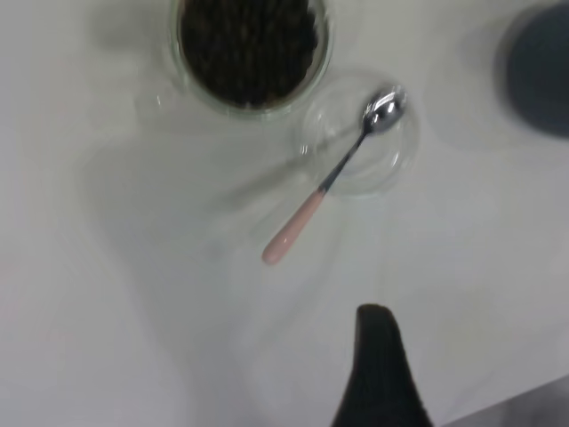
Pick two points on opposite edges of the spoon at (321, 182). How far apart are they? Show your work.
Physical span ≈ 15.9 cm
Edges: (262, 253), (402, 88)
Span in the image = sqrt((402 - 262)^2 + (253 - 88)^2) = 216 px
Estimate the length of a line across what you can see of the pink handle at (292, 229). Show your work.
Physical span ≈ 7.0 cm
Edges: (265, 261), (324, 193)
Span in the image = sqrt((324 - 265)^2 + (261 - 193)^2) = 90 px
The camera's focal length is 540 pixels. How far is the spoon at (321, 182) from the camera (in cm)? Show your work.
Distance = focal length * physical span / span in the image = 540 * 15.9 / 216 = 39.8 cm
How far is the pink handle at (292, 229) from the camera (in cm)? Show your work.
Distance = focal length * physical span / span in the image = 540 * 7.0 / 90 = 42.0 cm
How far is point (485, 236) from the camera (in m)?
0.439
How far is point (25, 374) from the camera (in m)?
0.411
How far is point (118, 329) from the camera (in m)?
0.413
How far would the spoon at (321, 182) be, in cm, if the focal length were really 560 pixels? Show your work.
Distance = focal length * physical span / span in the image = 560 * 15.9 / 216 = 41.2 cm
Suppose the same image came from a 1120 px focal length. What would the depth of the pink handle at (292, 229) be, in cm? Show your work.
Distance = focal length * physical span / span in the image = 1120 * 7.0 / 90 = 87.1 cm
